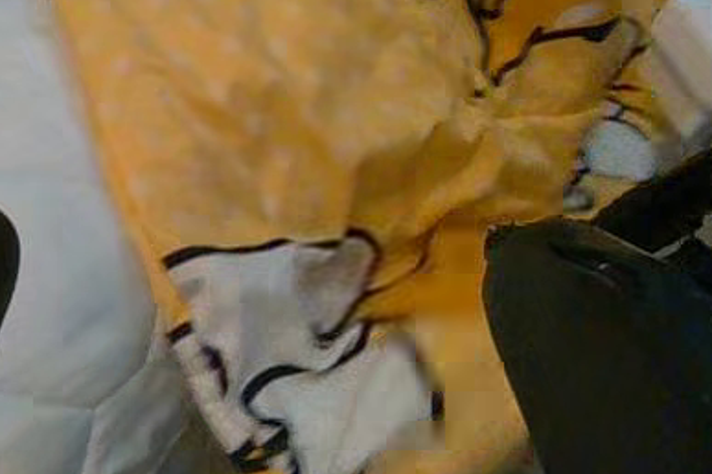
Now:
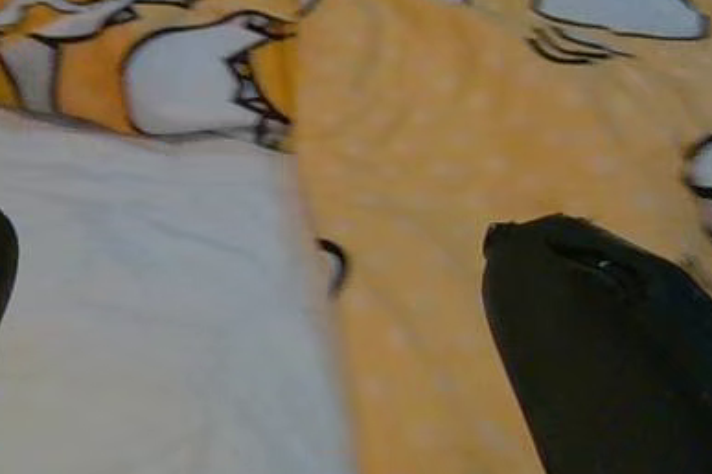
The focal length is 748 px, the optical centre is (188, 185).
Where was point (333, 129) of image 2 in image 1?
out of view
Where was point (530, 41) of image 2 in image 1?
out of view
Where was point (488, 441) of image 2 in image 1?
[190, 75]
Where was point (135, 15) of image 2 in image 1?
out of view
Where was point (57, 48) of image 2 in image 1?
out of view
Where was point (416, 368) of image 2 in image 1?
[131, 38]
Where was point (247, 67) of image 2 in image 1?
out of view
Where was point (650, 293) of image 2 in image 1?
on the gripper
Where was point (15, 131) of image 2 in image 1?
out of view
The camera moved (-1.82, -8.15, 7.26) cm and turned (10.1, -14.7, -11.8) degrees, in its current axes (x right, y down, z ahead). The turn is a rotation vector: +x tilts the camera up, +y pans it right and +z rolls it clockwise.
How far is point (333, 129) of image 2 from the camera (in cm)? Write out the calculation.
In image 1: out of view, so can't triangulate
Estimated depth ≈ 44.6 cm
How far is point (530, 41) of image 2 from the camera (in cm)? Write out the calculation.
In image 1: out of view, so can't triangulate
Estimated depth ≈ 44.4 cm
